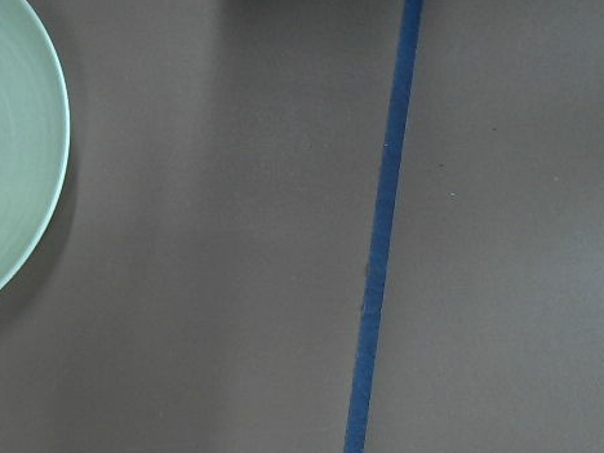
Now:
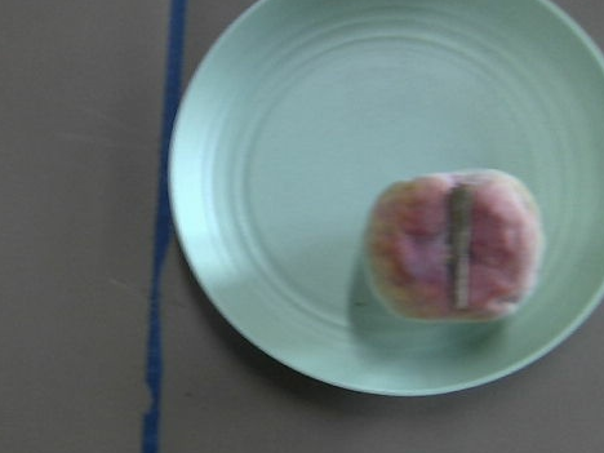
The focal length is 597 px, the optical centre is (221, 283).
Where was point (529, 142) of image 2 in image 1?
[4, 129]
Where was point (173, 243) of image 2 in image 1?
out of view
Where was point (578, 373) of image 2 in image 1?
[28, 350]
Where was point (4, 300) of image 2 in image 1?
out of view
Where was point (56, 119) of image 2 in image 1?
out of view
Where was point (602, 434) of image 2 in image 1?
[38, 408]
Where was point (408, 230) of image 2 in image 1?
out of view
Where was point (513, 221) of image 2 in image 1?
out of view
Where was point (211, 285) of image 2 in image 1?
out of view
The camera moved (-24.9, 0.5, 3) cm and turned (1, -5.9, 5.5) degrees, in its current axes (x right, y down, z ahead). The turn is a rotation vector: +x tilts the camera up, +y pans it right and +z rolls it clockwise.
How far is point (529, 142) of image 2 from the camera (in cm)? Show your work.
In image 1: (4, 129)
Lens distortion: small
Without the rotation = (4, 129) rotated by (-1, 5.9, -5.5) degrees = (59, 163)
Parallax in x = 59 − 529 = -470 px
Pixels from centre = 59 − 221 = -162 px
Depth = (focal length × move right − pixels from centre × move ahead) ÷ parallax = (597 × (-24.9) − (-162) × 3) ÷ (-470) = (-14865.3 − (-486)) ÷ (-470) = -14379.3 ÷ (-470) = 30.6 cm
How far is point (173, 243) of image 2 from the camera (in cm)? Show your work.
In image 1: out of view, so can't triangulate
Depth ≈ 34.6 cm
